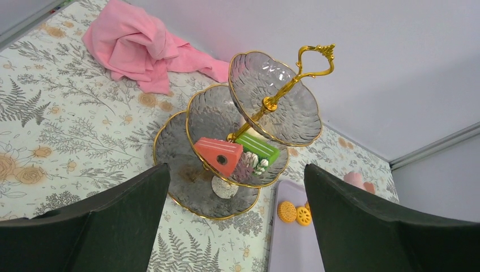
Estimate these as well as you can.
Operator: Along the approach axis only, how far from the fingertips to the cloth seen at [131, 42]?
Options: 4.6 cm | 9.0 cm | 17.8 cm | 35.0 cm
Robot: 35.0 cm
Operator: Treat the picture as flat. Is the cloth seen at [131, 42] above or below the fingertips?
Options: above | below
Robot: above
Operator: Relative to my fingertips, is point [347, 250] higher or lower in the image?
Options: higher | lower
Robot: lower
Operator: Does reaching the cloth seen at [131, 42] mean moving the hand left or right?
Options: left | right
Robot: left
